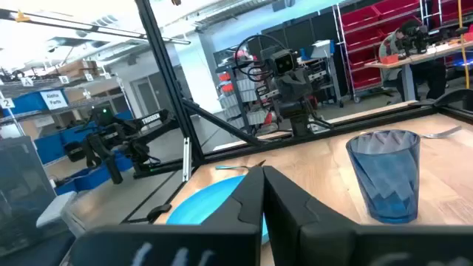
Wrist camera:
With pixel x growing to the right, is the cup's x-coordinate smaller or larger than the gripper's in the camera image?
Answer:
larger
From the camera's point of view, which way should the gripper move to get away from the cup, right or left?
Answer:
left
